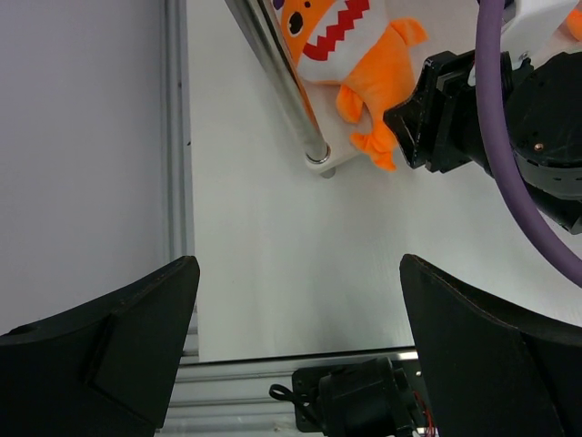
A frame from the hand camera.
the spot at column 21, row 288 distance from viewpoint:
33.4 centimetres.
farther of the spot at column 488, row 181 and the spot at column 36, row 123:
The spot at column 488, row 181.
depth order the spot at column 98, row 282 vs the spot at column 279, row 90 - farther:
The spot at column 98, row 282.
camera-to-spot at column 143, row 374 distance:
9.9 centimetres.
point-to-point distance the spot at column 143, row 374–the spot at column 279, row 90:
23.0 centimetres.
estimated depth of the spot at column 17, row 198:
34.2 centimetres.
